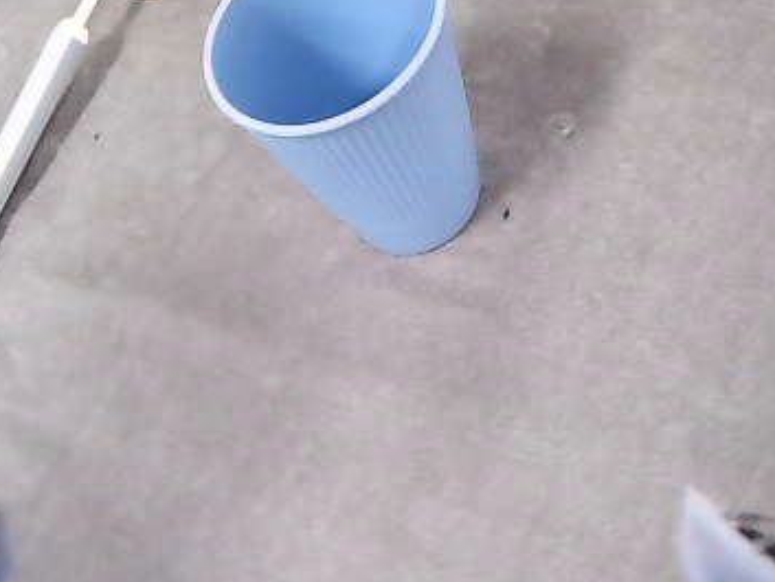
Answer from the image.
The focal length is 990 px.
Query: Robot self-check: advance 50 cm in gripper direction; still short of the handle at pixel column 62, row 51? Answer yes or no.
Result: No
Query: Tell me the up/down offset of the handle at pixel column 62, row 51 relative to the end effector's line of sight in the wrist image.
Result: Up by 2.7 cm
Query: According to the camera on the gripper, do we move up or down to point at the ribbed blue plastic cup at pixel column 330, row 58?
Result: Up
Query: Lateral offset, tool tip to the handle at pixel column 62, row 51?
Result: Left by 14.5 cm
